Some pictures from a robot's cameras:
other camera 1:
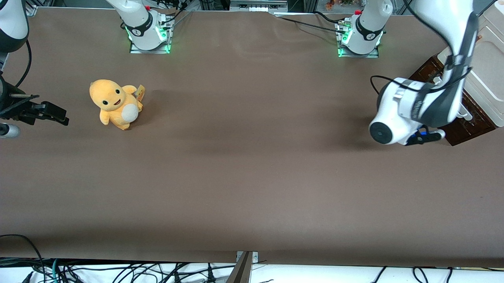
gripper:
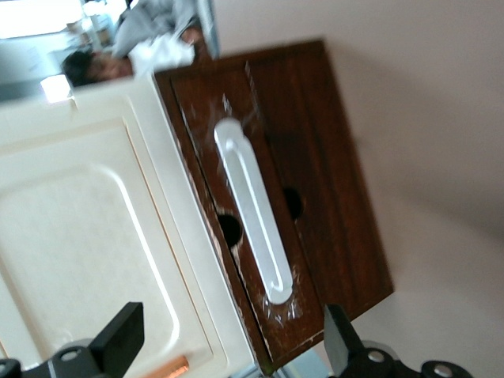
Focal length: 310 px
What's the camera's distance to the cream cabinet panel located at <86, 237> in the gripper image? 28.7 cm
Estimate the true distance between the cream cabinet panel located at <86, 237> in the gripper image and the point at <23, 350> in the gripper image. 10.9 cm
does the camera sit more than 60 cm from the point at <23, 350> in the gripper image No
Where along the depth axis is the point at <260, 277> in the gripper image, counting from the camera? 34.5 cm
